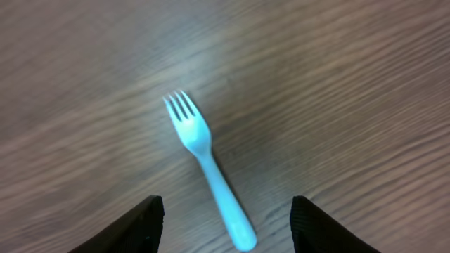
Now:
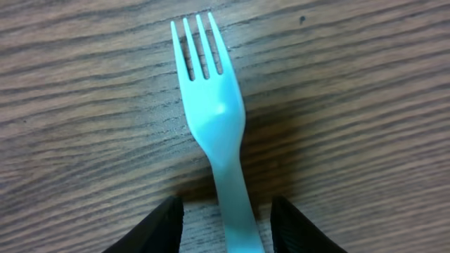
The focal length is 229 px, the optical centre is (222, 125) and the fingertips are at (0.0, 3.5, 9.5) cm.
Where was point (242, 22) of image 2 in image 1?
[200, 88]
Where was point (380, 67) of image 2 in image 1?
[272, 95]
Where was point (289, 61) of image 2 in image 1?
[227, 101]
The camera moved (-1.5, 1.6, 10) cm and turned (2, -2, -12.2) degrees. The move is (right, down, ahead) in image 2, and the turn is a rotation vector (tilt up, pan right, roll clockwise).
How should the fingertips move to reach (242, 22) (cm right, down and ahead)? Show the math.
In image 1: (200, 88)
Lens distortion: small
With the camera's turn undone = (200, 88) rotated by (-2, 2, 12.2) degrees = (215, 93)
Disparity in y = 93 − 22 = 71 px
Pixels from centre = 93 − 125 = -32 px
Depth = (focal length × move down − pixels from centre × move ahead) ÷ disparity = (229 × 1.6 − (-32) × 10) ÷ 71 = (366.4 − (-320)) ÷ 71 = 686.4 ÷ 71 = 9.7 cm
Right of the camera = (x − centre x) × depth ÷ focal length = (242 − 222) × 9.7 ÷ 229 = 0.8 cm
Down from the camera = (y − centre y) × depth ÷ focal length = (22 − 125) × 9.7 ÷ 229 = -4.4 cm
From the fingertips = (right, down, depth) − fingertips = (0.8, -4.4, 9.7) − (0.0, 3.5, 9.5) = (0.8, -7.9, 0.2) cm
If I closed now, would that point be between the fingertips? no
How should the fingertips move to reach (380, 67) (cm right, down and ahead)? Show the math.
In image 1: (272, 95)
Lens distortion: small
With the camera's turn undone = (272, 95) rotated by (-2, 2, 12.2) degrees = (285, 115)
Disparity in x = 285 − 380 = -95 px
Pixels from centre = 285 − 222 = 63 px
Depth = (focal length × move right − pixels from centre × move ahead) ÷ disparity = (229 × (-1.5) − 63 × 10) ÷ (-95) = (-343.5 − 630) ÷ (-95) = -973.5 ÷ (-95) = 10.2 cm
Right of the camera = (x − centre x) × depth ÷ focal length = (380 − 222) × 10.2 ÷ 229 = 7.0 cm
Down from the camera = (y − centre y) × depth ÷ focal length = (67 − 125) × 10.2 ÷ 229 = -2.6 cm
From the fingertips = (right, down, depth) − fingertips = (7.0, -2.6, 10.2) − (0.0, 3.5, 9.5) = (7.0, -6.1, 0.7) cm
If I closed now, would that point be between the fingertips? no
